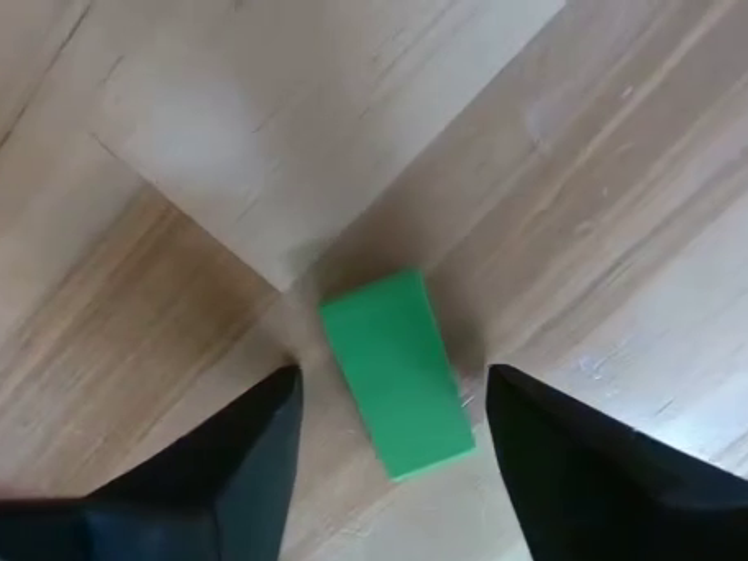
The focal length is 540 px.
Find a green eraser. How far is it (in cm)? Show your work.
Location: (396, 373)
Endpoints: (352, 392), (448, 360)
Size in the image = √((448 − 352)² + (392 − 360)²) = 101 px
Real size ≈ 2.0 cm
Depth = focal length × real size ÷ size in the image = 540 × 2.0 ÷ 101 = 10.7 cm
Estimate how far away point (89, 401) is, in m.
0.10
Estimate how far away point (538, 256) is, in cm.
10.1
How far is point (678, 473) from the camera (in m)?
0.06
